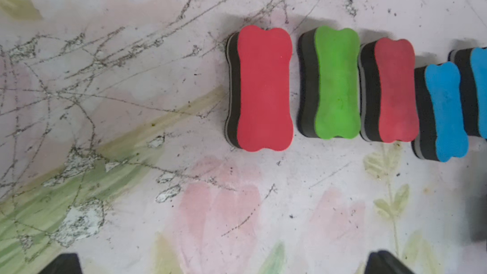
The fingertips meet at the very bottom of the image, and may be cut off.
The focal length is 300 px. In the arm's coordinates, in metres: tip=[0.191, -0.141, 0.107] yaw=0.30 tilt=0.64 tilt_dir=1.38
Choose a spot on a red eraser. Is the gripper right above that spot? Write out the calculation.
Red eraser: pixel (266, 125)
Spot straight below the gripper: (172, 202)
Gap right in the image ≈ 0.053 m
Gap up in the image ≈ 0.042 m
Image right, in the arm's axes = (cos(yaw), sin(yaw)) = (cos(0.30), sin(0.30)) = (0.955, 0.296)
Image up, in the arm's axes = (-sin(yaw), cos(yaw)) = (-0.296, 0.955)
Move = gap right × image right + gap up × image up = 0.053 × (0.955, 0.296) + 0.042 × (-0.296, 0.955) = (0.038, 0.056) m
Goal = tip + move = (0.191, -0.141) + (0.038, 0.056) = (0.229, -0.085) m
Length of the move = √(0.038² + 0.056²) = 0.068 m
Lined up (within 0.02 m)? 0.068 ≥ 0.02, so no
